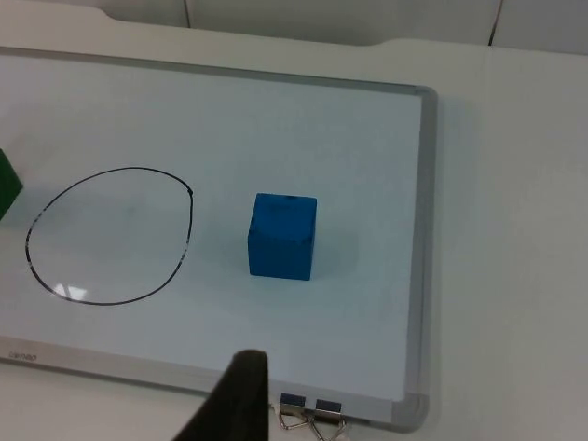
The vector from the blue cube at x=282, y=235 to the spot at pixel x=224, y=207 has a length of 11 cm.
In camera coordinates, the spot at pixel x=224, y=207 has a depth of 53 cm.
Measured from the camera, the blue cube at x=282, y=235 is 43 cm away.
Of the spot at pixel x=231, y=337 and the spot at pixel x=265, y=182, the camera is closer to the spot at pixel x=231, y=337.
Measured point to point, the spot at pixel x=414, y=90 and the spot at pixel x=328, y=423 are 40 cm apart.
